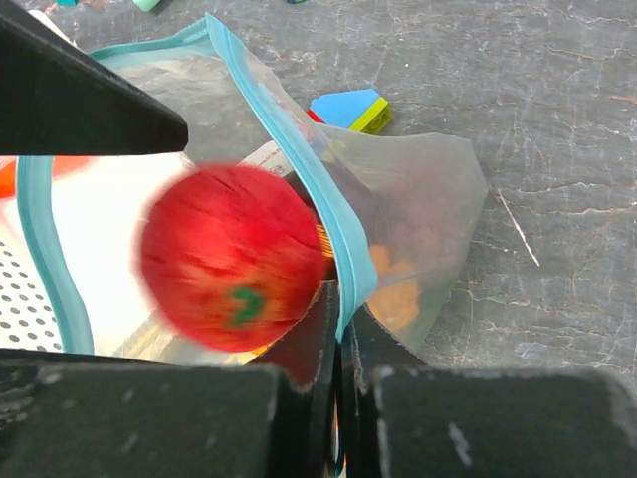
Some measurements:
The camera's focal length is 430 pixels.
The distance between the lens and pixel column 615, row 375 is 30.8 centimetres.
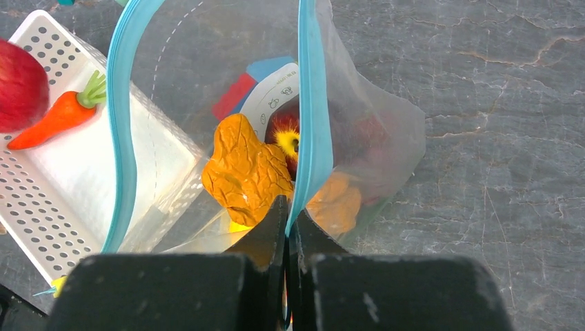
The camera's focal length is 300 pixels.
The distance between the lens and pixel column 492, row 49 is 33.2 centimetres.
